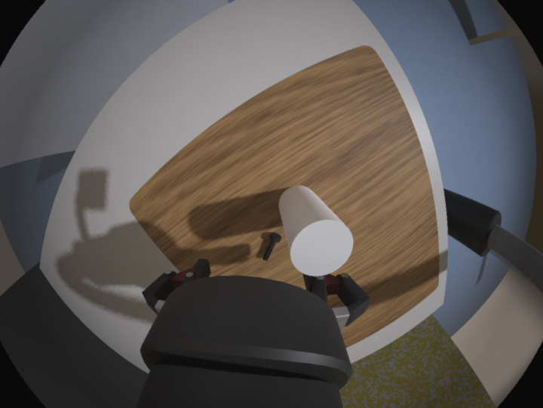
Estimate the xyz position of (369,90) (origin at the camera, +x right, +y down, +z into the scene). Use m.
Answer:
(0.081, -0.094, 0.123)

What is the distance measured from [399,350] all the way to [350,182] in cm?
50.2

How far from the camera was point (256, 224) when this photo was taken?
0.507 feet

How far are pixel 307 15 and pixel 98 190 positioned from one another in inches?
10.14

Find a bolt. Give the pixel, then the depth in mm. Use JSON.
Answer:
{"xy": [274, 239], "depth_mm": 149}

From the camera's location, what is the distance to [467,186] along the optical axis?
32.86 inches

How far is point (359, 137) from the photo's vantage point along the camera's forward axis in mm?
136

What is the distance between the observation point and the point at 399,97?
12.4cm

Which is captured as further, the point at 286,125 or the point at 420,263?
the point at 420,263

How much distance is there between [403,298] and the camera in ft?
0.66

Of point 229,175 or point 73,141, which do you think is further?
point 73,141

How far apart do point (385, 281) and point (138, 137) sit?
0.30 meters

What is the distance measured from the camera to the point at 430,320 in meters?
0.31

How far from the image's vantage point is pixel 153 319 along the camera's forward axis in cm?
19.5

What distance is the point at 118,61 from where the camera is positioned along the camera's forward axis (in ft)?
0.94

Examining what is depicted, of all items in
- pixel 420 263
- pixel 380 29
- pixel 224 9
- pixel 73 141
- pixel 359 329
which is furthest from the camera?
pixel 380 29

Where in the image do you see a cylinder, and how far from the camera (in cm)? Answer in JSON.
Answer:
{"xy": [313, 233], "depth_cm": 8.2}

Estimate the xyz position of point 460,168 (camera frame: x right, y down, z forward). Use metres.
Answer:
(1.261, -0.234, 0.794)

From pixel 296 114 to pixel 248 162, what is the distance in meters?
0.05
